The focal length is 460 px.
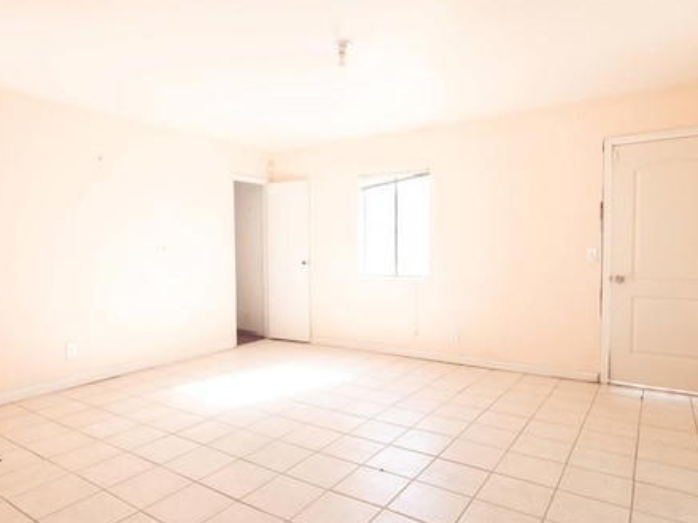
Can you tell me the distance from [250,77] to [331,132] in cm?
180

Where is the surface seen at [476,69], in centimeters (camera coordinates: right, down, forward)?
(91, -138, 334)

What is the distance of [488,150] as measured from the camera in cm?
458

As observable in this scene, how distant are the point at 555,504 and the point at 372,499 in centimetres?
87

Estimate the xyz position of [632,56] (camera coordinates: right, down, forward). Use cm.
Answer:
(189, -137, 315)

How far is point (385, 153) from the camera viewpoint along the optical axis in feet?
17.1

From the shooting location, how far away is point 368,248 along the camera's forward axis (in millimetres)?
5499

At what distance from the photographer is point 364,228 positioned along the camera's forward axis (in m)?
5.49

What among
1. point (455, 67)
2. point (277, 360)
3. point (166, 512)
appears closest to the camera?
point (166, 512)

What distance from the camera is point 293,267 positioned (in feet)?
19.4

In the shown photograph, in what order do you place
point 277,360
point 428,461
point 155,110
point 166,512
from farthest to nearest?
point 277,360 > point 155,110 > point 428,461 > point 166,512

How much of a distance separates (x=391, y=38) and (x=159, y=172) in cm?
297

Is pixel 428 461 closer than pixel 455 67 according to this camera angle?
Yes

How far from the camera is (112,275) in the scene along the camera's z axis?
430 cm

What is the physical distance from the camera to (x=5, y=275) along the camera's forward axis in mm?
3527

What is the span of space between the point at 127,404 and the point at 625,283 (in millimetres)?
4236

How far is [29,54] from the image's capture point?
2926mm

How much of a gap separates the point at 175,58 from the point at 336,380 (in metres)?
2.93

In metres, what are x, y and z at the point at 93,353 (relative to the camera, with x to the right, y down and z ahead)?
(-2.37, 0.86, 4.14)

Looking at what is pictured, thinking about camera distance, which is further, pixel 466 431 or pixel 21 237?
pixel 21 237

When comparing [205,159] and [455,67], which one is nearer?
[455,67]

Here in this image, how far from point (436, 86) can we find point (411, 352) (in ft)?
9.12

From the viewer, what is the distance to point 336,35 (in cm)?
275
